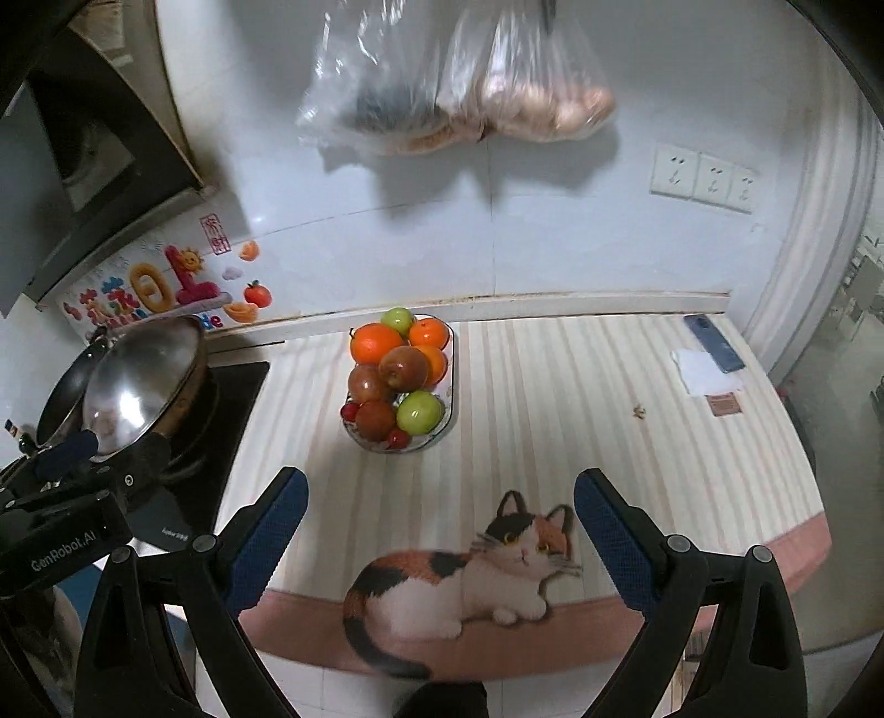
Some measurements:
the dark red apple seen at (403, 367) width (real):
6.3 centimeters
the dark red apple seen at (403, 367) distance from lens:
43.7 centimeters
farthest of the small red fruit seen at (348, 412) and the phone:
the phone
